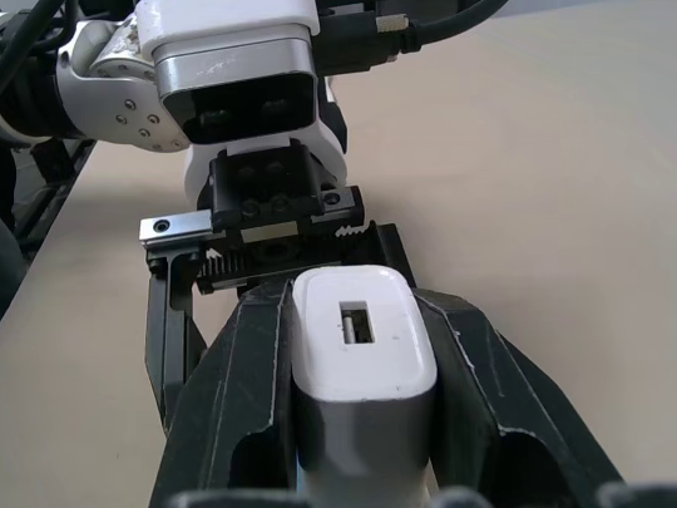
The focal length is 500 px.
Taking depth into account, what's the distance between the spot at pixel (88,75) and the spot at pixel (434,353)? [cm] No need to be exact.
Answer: roughly 22cm
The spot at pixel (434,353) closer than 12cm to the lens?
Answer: yes
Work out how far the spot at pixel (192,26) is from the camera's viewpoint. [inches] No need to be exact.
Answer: I'd estimate 4in.
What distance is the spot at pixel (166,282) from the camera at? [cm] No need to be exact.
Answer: Somewhere near 15cm.
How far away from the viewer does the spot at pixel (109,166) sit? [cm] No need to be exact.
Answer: Estimated at 37cm.
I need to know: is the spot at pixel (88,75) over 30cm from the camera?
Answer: no
